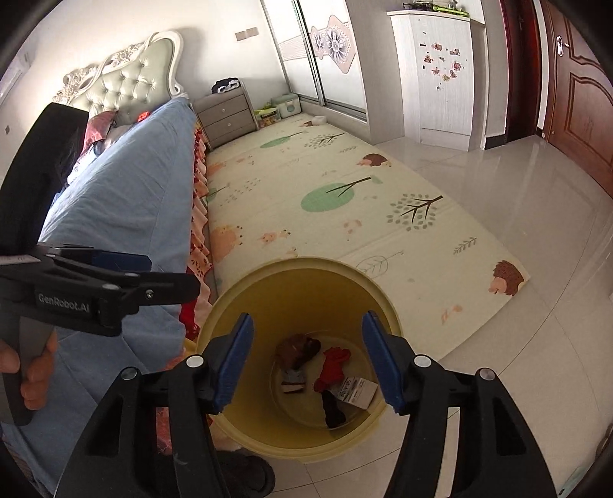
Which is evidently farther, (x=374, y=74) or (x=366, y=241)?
(x=374, y=74)

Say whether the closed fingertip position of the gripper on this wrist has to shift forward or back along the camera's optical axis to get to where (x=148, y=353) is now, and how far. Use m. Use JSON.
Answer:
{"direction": "forward", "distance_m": 0.089}

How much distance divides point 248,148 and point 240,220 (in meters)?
0.753

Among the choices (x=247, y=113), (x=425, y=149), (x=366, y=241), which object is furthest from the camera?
(x=247, y=113)

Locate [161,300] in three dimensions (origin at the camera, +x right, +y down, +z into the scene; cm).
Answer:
(-7.4, 2.2, 10.3)

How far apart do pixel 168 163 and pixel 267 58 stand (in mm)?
1697

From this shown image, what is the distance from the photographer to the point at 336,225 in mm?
757

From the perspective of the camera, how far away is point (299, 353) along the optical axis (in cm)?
47.5

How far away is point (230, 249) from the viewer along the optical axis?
0.800 metres

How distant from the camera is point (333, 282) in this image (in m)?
0.356

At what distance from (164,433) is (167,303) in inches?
9.43

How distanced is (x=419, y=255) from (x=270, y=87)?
6.486 feet

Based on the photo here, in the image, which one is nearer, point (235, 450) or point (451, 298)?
point (235, 450)

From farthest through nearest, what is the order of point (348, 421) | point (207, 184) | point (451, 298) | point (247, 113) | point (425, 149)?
point (247, 113) > point (207, 184) > point (425, 149) > point (451, 298) > point (348, 421)

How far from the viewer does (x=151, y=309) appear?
10.80 inches

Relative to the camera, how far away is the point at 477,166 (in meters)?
0.822

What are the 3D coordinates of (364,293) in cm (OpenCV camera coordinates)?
(8.1, 4.9, 31.2)

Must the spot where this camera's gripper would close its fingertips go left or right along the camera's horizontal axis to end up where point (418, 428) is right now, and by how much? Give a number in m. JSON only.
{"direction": "right", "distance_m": 0.030}

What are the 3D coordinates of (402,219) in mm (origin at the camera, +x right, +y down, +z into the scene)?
(314, -123, 711)

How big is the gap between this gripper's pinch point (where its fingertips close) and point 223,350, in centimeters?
5.4

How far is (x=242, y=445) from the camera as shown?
198 mm

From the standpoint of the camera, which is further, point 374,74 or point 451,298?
point 374,74

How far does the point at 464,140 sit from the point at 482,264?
757 mm

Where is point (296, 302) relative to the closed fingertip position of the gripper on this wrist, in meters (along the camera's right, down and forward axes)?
(-0.017, 0.044, 0.291)

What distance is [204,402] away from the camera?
0.061m

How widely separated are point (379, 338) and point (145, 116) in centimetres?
180.6

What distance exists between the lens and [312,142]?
1223 mm
